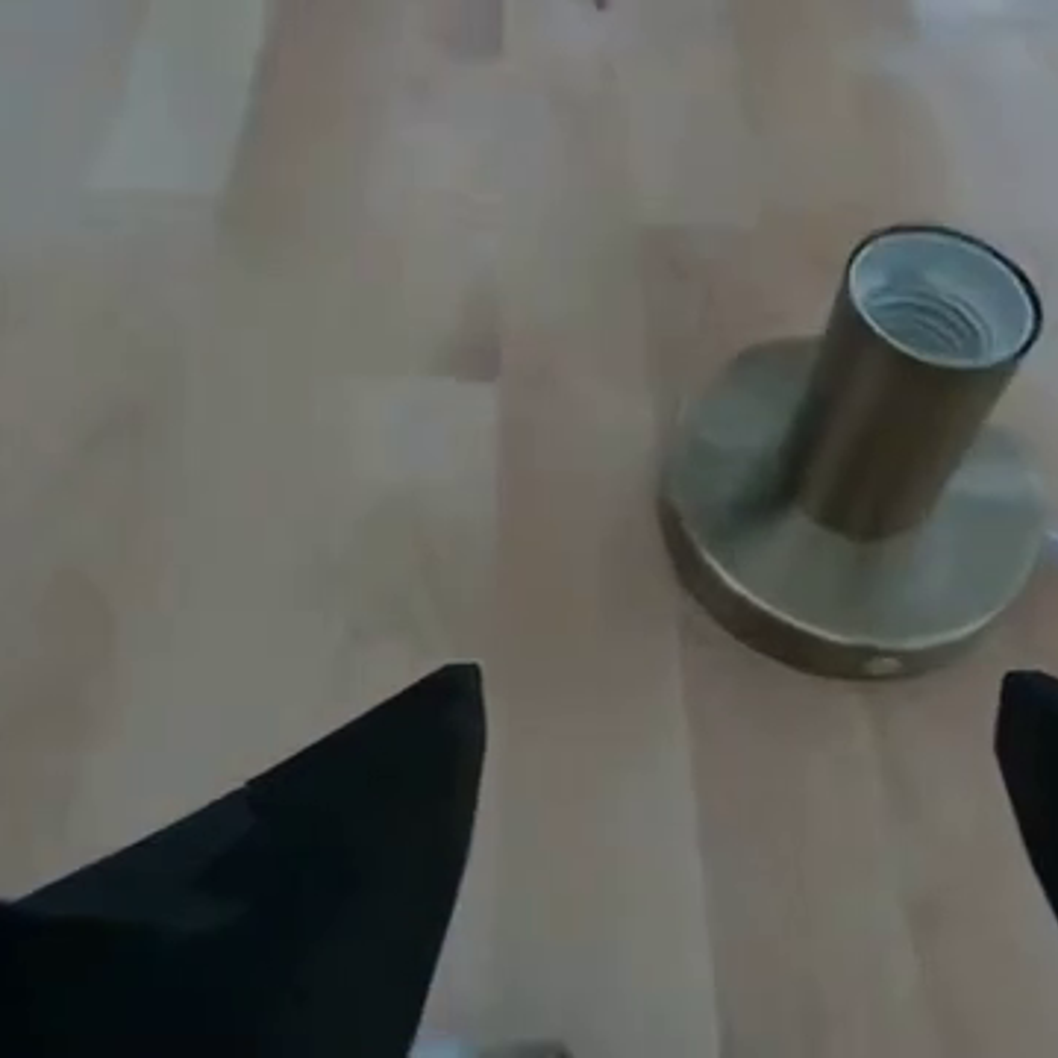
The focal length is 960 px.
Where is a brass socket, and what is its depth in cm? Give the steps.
Location: (883, 442)
Edge pixels: (726, 626), (1038, 315)
Size in the image = sqrt((1038 - 726)^2 + (626 - 315)^2) = 441 px
True size ≈ 9.7 cm
Depth = focal length * true size / size in the image = 960 * 9.7 / 441 = 21.1 cm
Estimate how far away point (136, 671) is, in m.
0.21
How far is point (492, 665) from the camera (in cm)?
22.3
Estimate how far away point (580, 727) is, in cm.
21.8
